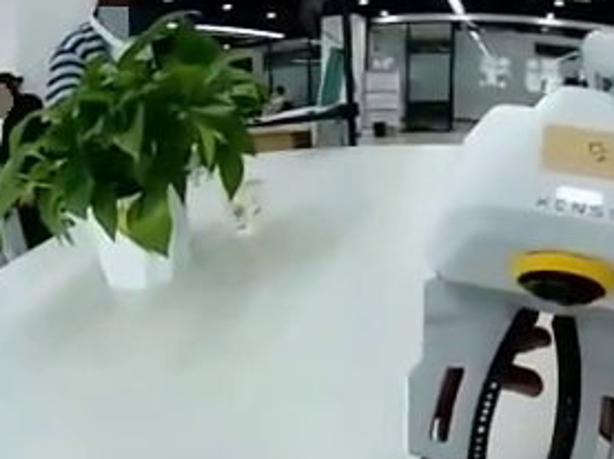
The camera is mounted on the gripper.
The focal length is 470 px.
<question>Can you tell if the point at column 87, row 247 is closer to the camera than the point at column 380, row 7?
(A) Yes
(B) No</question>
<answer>(A)</answer>
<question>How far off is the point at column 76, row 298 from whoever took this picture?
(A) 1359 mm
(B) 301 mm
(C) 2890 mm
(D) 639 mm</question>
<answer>(D)</answer>
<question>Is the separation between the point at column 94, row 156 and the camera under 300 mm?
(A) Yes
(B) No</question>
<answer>(B)</answer>
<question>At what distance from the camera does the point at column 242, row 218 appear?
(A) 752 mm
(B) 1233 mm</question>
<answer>(A)</answer>
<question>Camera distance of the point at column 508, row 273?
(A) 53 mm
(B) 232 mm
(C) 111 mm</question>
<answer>(C)</answer>
